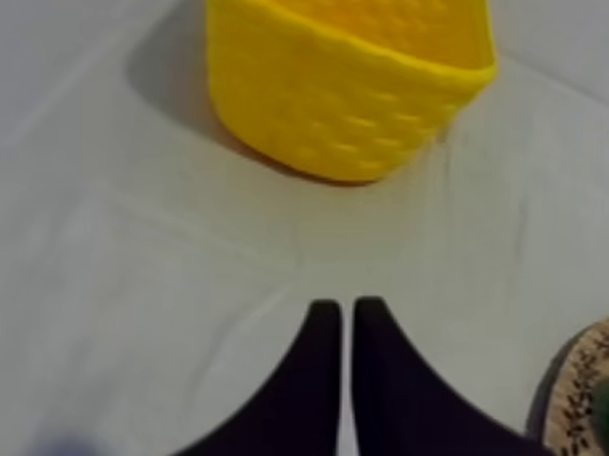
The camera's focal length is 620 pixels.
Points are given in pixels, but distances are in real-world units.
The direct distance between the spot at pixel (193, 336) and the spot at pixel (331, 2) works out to 34.5cm.
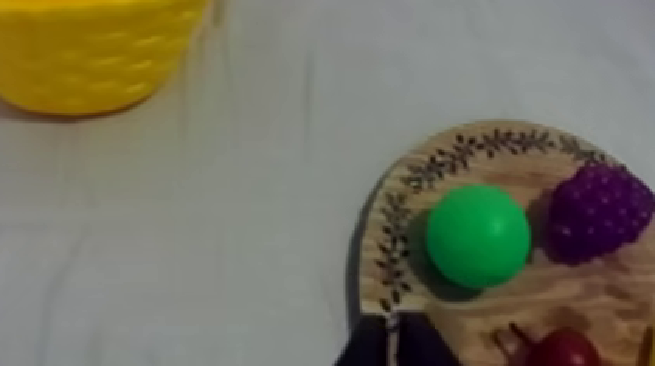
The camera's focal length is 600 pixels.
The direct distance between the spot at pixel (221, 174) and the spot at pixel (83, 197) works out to 9.8cm.
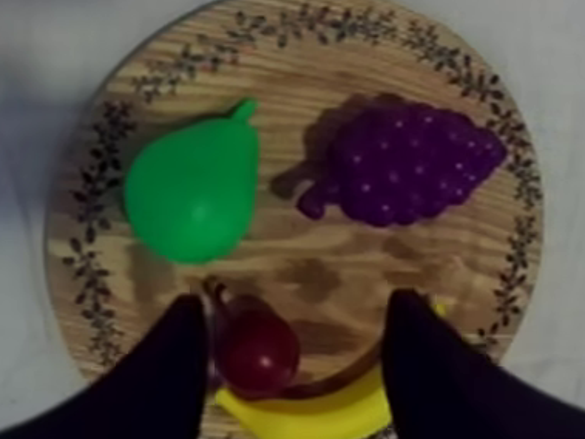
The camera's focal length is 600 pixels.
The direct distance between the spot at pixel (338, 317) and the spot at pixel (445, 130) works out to 14.4cm.
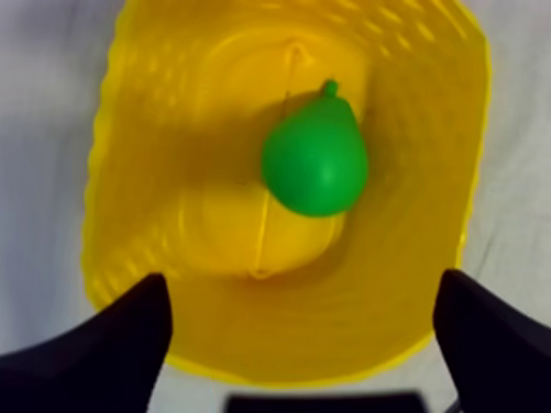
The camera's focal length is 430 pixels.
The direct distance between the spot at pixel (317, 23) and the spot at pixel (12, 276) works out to 31.0cm.
